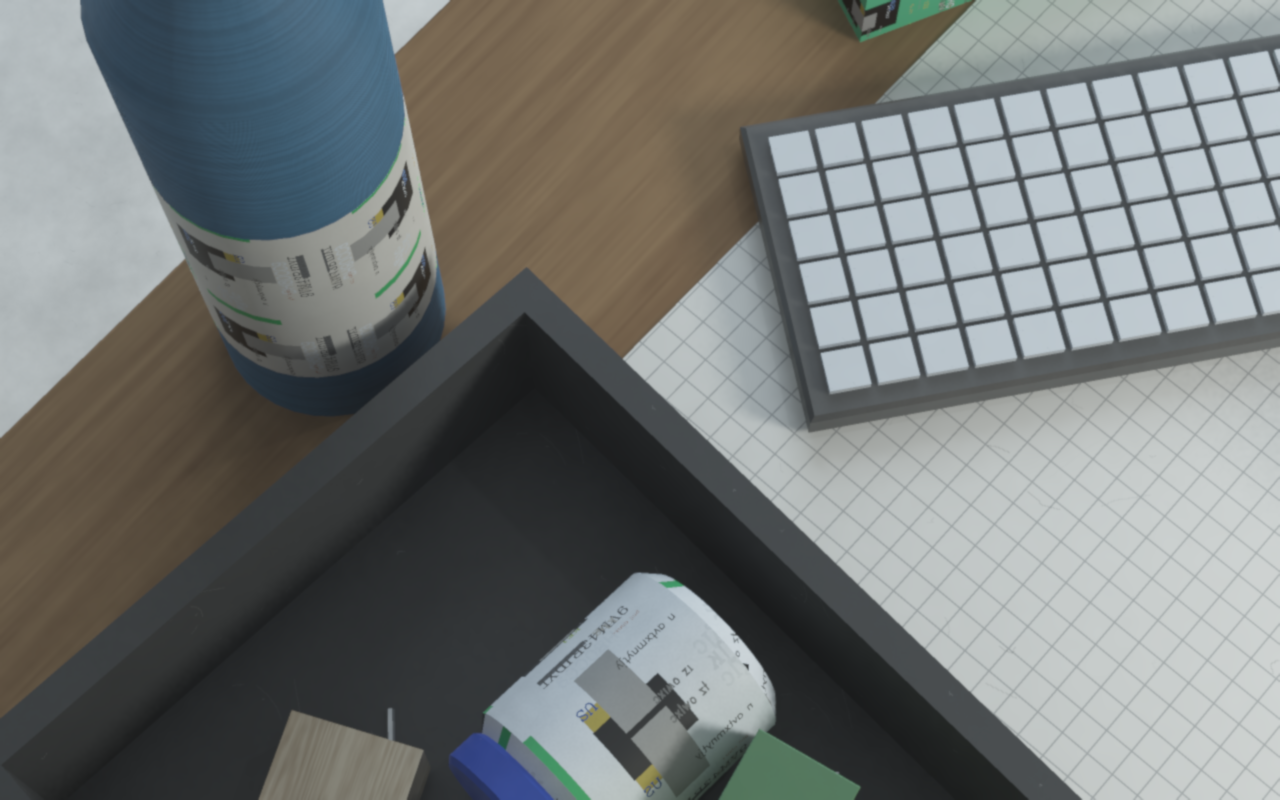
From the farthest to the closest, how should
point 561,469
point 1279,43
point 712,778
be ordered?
point 1279,43 → point 561,469 → point 712,778

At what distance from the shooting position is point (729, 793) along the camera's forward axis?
72.0cm

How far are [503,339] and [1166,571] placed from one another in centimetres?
26.4

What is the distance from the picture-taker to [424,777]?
2.572 ft

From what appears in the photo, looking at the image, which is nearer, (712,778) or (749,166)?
(712,778)

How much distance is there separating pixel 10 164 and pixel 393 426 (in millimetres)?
1191

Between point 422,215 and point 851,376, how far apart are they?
0.177 metres

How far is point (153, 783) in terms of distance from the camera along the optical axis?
31.21 inches

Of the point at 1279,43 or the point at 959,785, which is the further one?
the point at 1279,43

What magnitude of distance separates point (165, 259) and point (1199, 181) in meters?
1.134

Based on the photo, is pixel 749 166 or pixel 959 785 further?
pixel 749 166

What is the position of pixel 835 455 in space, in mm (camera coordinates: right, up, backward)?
(75, -21, -842)

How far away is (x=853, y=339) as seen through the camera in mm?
841

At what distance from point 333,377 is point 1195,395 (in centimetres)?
33.1

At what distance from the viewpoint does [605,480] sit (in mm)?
835

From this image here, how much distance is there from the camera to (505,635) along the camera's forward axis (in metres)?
0.813

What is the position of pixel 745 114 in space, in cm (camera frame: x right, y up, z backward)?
(4.3, 11.7, -89.8)

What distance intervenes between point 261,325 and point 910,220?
25.8 cm

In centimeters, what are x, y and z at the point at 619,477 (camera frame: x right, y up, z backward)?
(-0.8, -2.9, -83.6)

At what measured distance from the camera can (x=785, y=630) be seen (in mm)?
809

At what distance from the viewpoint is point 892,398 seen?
83.5cm

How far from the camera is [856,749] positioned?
31.35 inches

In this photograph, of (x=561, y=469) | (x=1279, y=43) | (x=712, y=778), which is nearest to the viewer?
(x=712, y=778)
